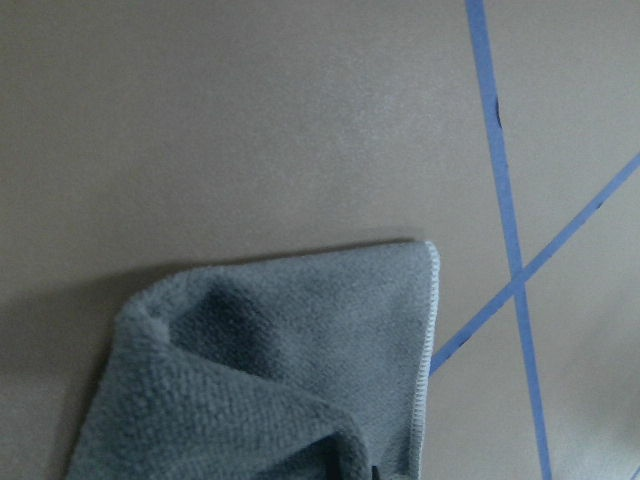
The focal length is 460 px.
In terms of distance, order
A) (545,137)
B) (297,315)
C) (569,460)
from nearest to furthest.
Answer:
(297,315)
(545,137)
(569,460)

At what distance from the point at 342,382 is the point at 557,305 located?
0.180m

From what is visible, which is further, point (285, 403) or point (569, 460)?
point (569, 460)

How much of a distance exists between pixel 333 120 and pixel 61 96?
8.2cm

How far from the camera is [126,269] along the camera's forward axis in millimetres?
132

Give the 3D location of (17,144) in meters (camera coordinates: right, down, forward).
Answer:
(-0.072, -0.023, 0.110)

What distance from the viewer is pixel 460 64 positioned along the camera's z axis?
0.186 metres

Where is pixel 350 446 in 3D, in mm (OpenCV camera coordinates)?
(9, 62, 141)

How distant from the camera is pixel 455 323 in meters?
0.231

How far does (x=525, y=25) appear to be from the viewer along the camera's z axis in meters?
0.202

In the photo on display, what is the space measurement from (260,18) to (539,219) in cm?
18.6

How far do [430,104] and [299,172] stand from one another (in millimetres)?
64

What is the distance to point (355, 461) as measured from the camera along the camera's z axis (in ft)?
0.466

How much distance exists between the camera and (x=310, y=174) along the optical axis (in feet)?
0.521

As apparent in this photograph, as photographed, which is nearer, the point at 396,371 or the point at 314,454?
the point at 314,454

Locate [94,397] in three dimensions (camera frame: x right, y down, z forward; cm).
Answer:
(-6.6, 4.6, 13.6)

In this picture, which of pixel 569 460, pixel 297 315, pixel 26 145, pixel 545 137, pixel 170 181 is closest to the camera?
pixel 26 145

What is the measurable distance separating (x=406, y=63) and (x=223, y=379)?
0.414 ft

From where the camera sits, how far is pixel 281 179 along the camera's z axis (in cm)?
15.3

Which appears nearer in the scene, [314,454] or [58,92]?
[58,92]

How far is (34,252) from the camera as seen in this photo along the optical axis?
118mm

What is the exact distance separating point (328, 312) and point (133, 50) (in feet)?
0.331

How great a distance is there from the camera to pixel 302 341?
15.9 centimetres
